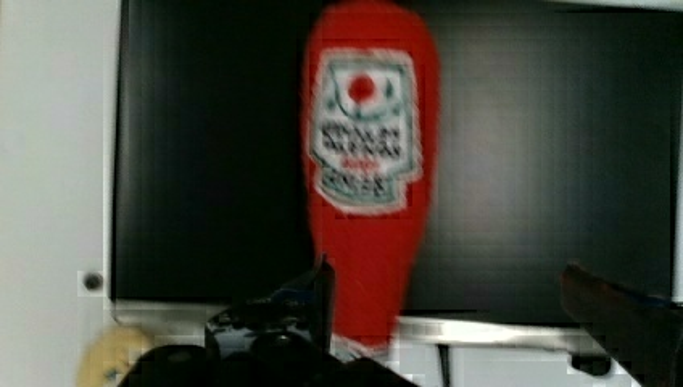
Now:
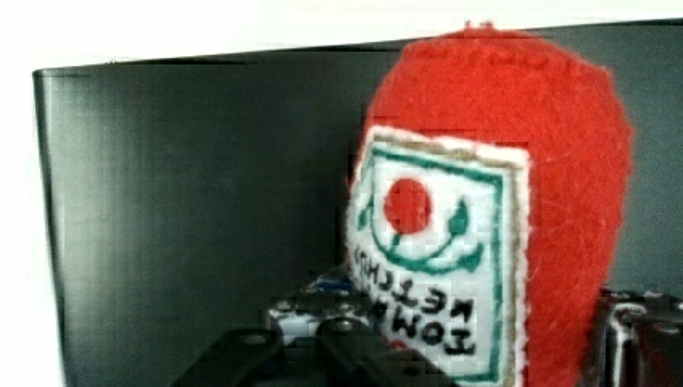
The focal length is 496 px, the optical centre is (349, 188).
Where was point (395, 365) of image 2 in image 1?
on the gripper
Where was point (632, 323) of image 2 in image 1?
on the gripper
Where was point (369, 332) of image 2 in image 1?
on the gripper
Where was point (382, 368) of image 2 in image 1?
on the gripper
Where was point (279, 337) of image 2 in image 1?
on the gripper
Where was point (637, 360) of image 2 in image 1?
on the gripper
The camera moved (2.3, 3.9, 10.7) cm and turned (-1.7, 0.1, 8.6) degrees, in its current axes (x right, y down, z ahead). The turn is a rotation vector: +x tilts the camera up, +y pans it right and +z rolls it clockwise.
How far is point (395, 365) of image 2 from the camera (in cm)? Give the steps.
In image 1: it moves with the camera, so can't triangulate
Depth by eye ≈ 8.5 cm
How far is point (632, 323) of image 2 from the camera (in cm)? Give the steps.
In image 1: it moves with the camera, so can't triangulate
Depth by eye ≈ 11.9 cm
